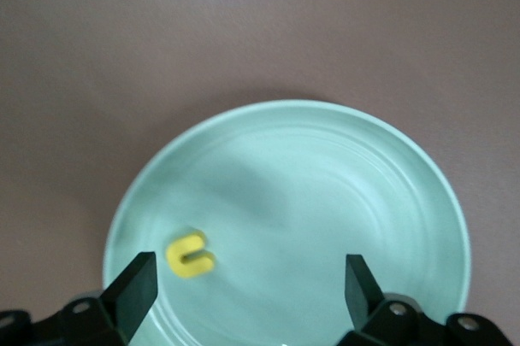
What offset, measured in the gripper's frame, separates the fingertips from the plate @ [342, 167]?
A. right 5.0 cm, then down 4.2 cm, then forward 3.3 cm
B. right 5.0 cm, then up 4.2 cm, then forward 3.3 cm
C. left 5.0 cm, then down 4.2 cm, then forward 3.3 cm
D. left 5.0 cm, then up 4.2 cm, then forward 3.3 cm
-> B. right 5.0 cm, then up 4.2 cm, then forward 3.3 cm
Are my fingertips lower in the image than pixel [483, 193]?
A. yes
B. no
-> A. yes
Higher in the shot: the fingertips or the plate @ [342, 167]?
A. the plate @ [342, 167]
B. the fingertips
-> A. the plate @ [342, 167]
